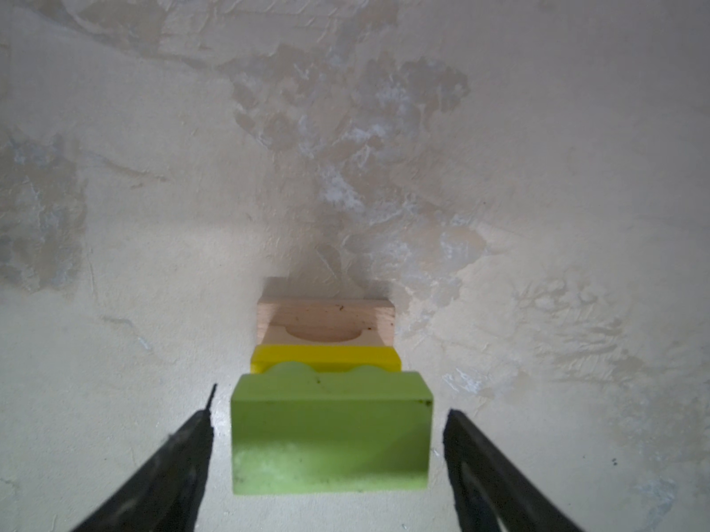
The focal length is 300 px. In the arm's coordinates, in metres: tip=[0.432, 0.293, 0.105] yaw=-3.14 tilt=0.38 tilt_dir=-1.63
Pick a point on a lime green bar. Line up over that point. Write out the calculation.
Lime green bar: at (330, 437)
Spot straight below the gripper: (325, 433)
Error right in the image ≈ 0.001 m
Error up in the image ≈ 0.002 m
Image right, in the arm's axes = (cos(yaw), sin(yaw)) = (cos(-3.14), sin(-3.14)) = (-1.000, -0.002)
Image up, in the arm's axes = (-sin(yaw), cos(yaw)) = (0.002, -1.000)
Move = error right × image right + error up × image up = 0.001 × (-1.000, -0.002) + 0.002 × (0.002, -1.000) = (-0.001, -0.002) m
New position = tip + move = (0.432, 0.293) + (-0.001, -0.002) = (0.431, 0.291) m
Distance to move = √((-0.001)² + (-0.002)²) = 0.002 m
Lined up already (within 0.02 m)? 0.002 < 0.02, so yes
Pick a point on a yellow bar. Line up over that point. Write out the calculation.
Yellow bar: at (325, 360)
Spot straight below the gripper: (325, 433)
Error right in the image ≈ 0.001 m
Error up in the image ≈ 0.011 m
Image right, in the arm's axes = (cos(yaw), sin(yaw)) = (cos(-3.14), sin(-3.14)) = (-1.000, -0.002)
Image up, in the arm's axes = (-sin(yaw), cos(yaw)) = (0.002, -1.000)
Move = error right × image right + error up × image up = 0.001 × (-1.000, -0.002) + 0.011 × (0.002, -1.000) = (-0.001, -0.011) m
New position = tip + move = (0.432, 0.293) + (-0.001, -0.011) = (0.431, 0.282) m
Distance to move = √((-0.001)² + (-0.011)²) = 0.011 m
Lined up already (within 0.02 m)? 0.011 < 0.02, so yes
